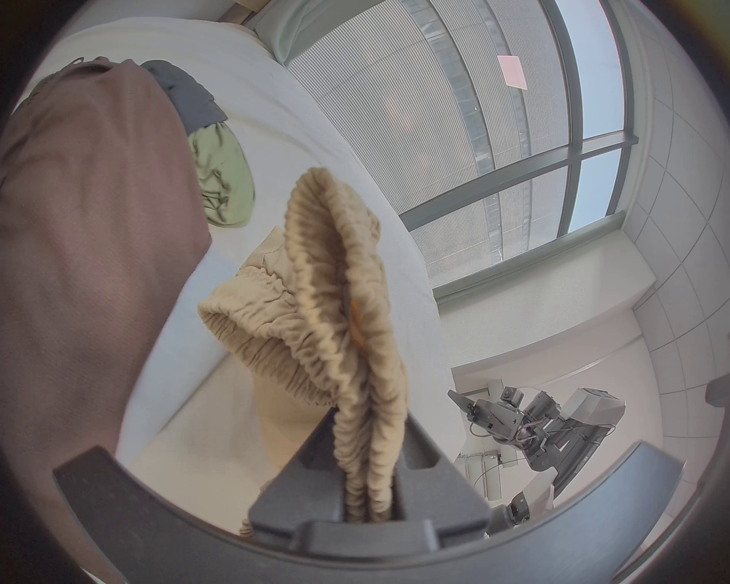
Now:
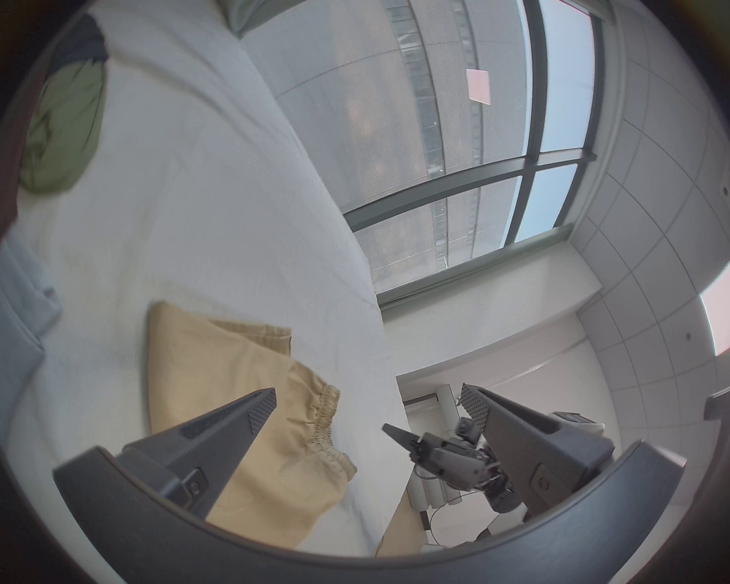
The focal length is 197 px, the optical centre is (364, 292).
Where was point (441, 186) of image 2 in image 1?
[491, 182]
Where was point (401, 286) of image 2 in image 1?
[456, 280]
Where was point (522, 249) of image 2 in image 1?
[575, 240]
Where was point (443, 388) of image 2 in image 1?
[495, 383]
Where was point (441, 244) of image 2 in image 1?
[495, 235]
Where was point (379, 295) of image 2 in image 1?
[435, 290]
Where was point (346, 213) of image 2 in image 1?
[401, 214]
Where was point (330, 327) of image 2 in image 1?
[402, 315]
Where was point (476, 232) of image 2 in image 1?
[531, 220]
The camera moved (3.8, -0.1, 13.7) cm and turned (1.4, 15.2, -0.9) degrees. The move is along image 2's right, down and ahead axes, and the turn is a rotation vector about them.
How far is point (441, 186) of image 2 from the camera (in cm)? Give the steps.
Match in image 1: (491, 182)
Lens distortion: too large to triangulate
Depth: about 124.9 cm
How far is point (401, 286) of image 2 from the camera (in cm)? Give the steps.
Match in image 1: (456, 280)
Lens distortion: small
Corrected for the turn = (456, 280) rotated by (-1.4, -15.2, 0.9) degrees = (398, 287)
Parallax in x = 398 - 401 = -3 px, too small to triangulate
Depth: about 204.3 cm
